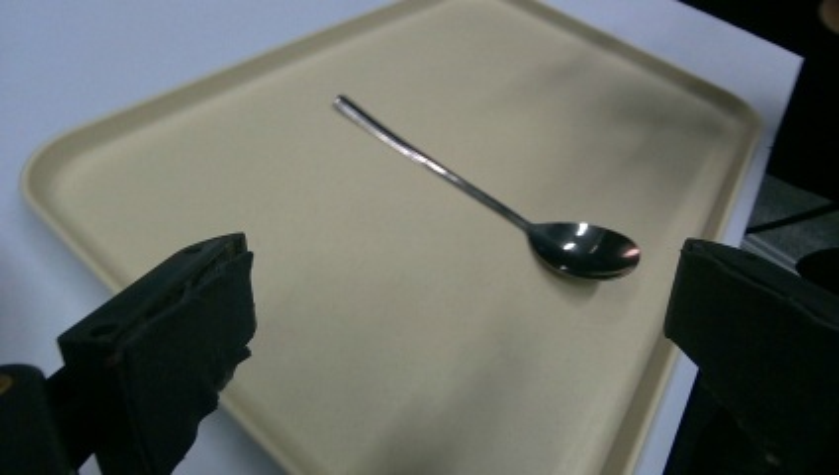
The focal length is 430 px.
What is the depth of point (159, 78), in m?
0.25
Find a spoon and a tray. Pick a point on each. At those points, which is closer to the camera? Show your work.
Spoon: at (584, 252), depth ≈ 20.3 cm
Tray: at (446, 361), depth ≈ 16.8 cm
Comparison: 16.8 < 20.3
Closer: tray
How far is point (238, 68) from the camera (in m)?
0.25
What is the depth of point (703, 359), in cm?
7.6
